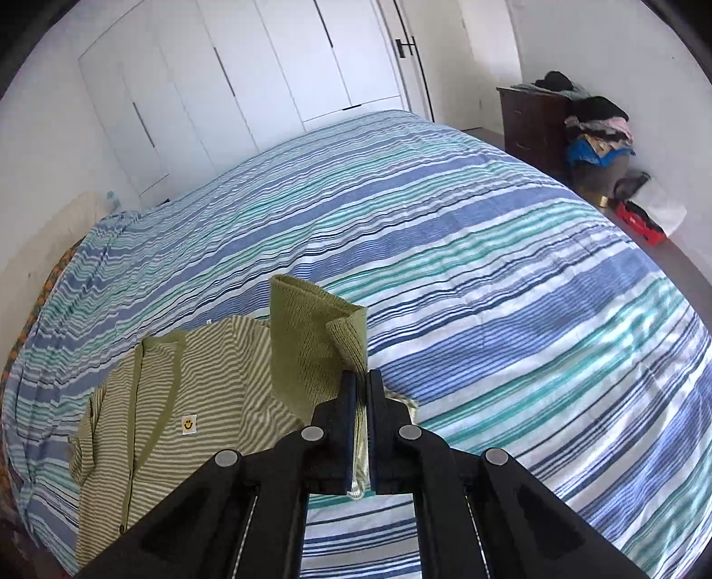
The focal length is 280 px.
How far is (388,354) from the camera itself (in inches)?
10.02

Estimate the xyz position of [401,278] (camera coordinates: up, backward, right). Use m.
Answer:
(0.013, -0.322, 0.053)

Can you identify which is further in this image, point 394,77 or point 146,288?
point 394,77

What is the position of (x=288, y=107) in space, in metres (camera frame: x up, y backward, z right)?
(1.377, -1.731, -0.505)

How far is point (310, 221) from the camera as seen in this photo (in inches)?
19.59

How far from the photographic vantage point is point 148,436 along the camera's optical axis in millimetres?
257

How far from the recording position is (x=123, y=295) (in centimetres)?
61.8

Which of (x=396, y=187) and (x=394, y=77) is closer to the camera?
(x=396, y=187)

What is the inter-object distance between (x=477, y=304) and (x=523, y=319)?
5.1 cm

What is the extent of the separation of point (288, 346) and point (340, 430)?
0.069 meters

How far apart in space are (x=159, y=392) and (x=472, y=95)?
3.050m

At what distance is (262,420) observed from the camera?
238 millimetres

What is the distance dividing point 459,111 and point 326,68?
135.3 centimetres

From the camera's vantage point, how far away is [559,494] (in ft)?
0.380

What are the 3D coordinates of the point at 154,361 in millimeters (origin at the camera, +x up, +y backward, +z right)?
(-112, -360, -335)

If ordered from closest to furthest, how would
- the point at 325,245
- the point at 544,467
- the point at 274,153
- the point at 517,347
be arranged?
1. the point at 544,467
2. the point at 517,347
3. the point at 325,245
4. the point at 274,153

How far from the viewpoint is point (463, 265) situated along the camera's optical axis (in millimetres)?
307

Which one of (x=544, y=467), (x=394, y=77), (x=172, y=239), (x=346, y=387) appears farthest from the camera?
(x=394, y=77)

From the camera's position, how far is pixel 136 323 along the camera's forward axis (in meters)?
0.470

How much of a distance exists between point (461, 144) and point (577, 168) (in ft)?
3.456

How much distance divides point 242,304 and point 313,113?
6.473 feet

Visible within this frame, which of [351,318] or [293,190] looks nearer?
[351,318]

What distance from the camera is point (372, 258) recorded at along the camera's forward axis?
1.197ft
